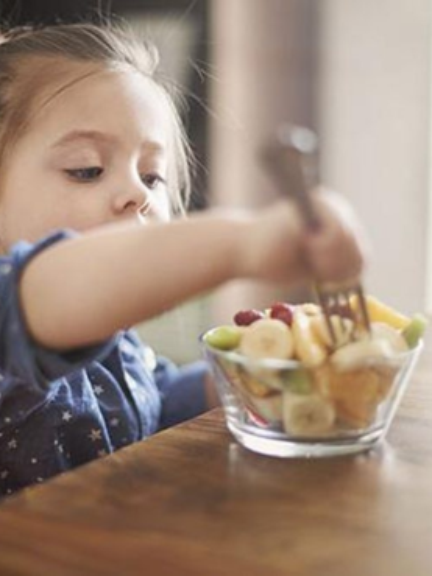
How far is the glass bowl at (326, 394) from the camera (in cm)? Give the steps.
Edges: (203, 347), (423, 345)
Actual size ≈ 14.4 cm
Size in pixels = √((423 - 203)² + (347 - 345)²) = 220 px
Focal length ≈ 1000 px
Depth = focal length · actual size / size in pixels = 1000 · 14.4 / 220 = 65.5 cm
